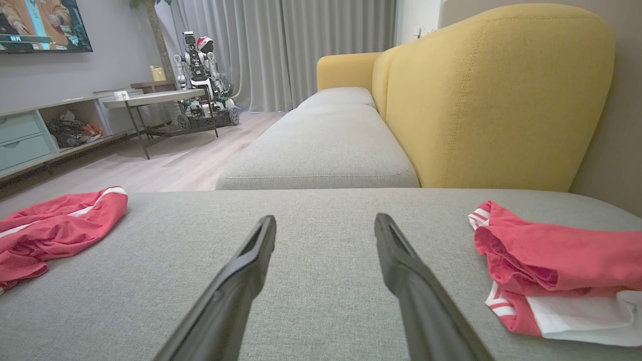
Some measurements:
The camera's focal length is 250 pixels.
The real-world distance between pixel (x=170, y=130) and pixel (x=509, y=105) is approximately 2931 mm.
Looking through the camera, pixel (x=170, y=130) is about 2585 mm away.
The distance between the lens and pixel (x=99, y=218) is 383 mm.
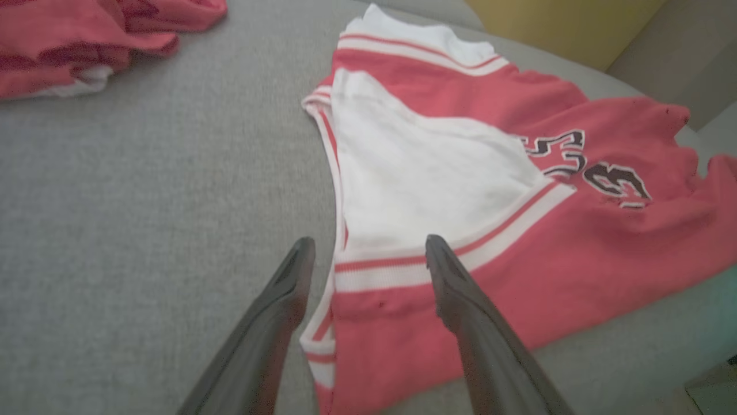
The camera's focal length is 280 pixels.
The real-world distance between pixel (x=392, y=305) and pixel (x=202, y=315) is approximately 73 mm.
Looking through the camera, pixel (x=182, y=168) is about 129 mm away.
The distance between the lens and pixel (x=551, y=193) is 164 mm.
